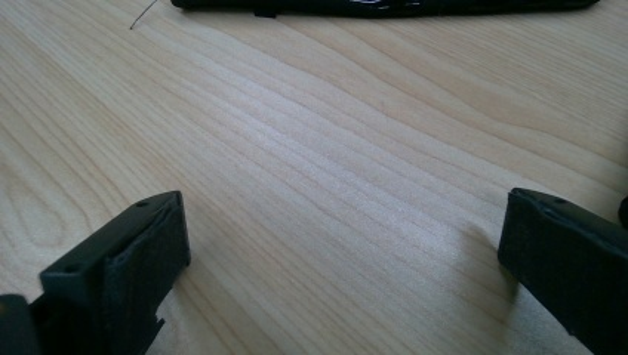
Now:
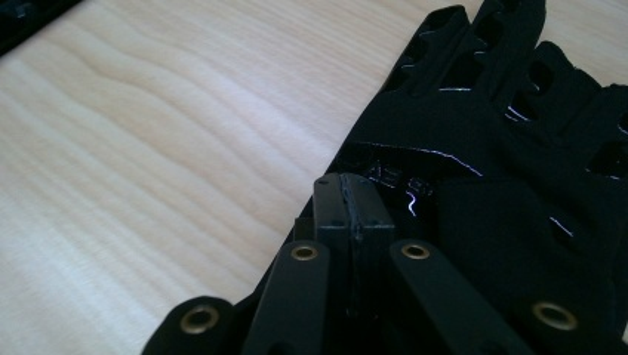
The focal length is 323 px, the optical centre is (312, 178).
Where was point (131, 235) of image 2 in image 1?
[265, 128]
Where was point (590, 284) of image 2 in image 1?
out of view
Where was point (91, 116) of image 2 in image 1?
[213, 32]
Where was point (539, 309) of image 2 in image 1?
on the gripper
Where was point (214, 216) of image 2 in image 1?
[344, 114]
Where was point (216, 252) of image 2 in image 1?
[352, 143]
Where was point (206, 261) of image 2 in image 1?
[343, 150]
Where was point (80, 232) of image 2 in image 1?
[214, 125]
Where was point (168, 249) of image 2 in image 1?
[303, 139]
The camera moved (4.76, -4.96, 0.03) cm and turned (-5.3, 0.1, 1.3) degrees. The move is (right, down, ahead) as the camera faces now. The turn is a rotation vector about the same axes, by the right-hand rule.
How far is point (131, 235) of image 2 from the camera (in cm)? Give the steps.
In image 1: (265, 128)
Lens distortion: small
Without the rotation = (265, 128) rotated by (5.3, -0.1, -1.3) degrees = (262, 98)
Parallax in y = 98 - 235 = -137 px
Pixels from centre = 98 - 178 = -80 px
Depth = (focal length * move down - pixels from centre * move ahead) / parallax = (323 * (-4.96) - (-80) * 0.03) / (-137) = (-1602.08 - (-2.4)) / (-137) = -1599.68 / (-137) = 11.7 cm
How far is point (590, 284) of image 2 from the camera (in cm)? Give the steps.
In image 1: out of view, so can't triangulate
Estimated depth ≈ 8.8 cm
